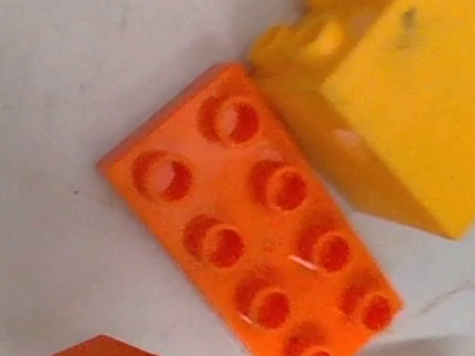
<question>Looking at the orange plastic brick at (212, 172), how wide is it? No need to be exact. Don't use digits.</question>
<answer>three centimetres</answer>
